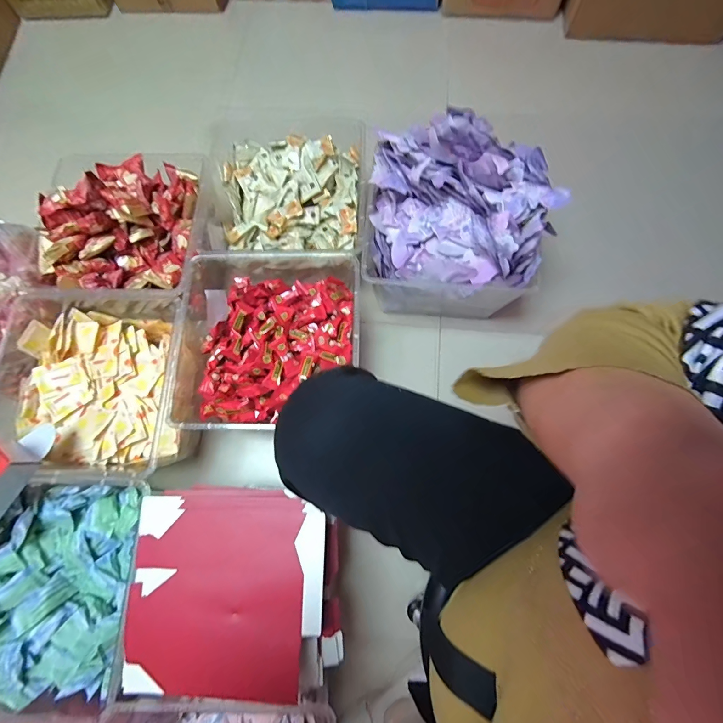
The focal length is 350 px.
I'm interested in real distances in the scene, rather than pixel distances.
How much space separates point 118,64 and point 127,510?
4.637 feet

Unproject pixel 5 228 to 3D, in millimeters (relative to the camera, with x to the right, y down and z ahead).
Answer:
(-646, -241, 642)

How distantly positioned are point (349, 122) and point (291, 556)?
1462 mm

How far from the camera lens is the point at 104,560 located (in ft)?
1.890

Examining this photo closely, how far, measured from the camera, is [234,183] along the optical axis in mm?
716

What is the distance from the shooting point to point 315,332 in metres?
0.654

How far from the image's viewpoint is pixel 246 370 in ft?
2.030

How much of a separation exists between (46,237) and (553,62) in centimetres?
143.2

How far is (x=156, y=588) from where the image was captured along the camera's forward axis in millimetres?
480

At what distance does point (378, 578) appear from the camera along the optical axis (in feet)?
2.256

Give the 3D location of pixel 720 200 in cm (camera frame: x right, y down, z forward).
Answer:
(119.8, -53.8, 117.9)

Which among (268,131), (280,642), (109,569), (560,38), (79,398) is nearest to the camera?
(280,642)

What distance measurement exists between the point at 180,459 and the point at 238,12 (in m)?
1.360

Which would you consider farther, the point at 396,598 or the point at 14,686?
the point at 396,598

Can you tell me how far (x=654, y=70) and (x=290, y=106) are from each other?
1.148 m

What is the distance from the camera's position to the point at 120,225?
2.185 ft

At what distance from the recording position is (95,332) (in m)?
0.660

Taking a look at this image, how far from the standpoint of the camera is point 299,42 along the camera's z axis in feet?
3.841

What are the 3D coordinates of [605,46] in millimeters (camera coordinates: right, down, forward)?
(686, -885, 994)

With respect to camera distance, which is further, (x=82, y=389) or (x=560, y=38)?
(x=560, y=38)

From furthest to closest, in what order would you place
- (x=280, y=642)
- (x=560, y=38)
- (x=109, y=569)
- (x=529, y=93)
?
1. (x=529, y=93)
2. (x=560, y=38)
3. (x=109, y=569)
4. (x=280, y=642)

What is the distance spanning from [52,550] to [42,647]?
5.05 inches

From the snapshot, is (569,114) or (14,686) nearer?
(14,686)
